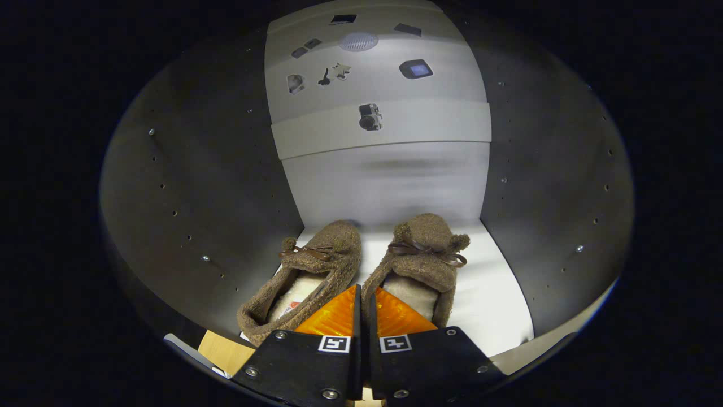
The spot at pixel (255, 202) has a depth from the camera of 213 mm.
From the viewpoint of this photo, the white shelf at (491, 294) is 158 mm away.
The depth of the spot at pixel (477, 209) is 282 mm.
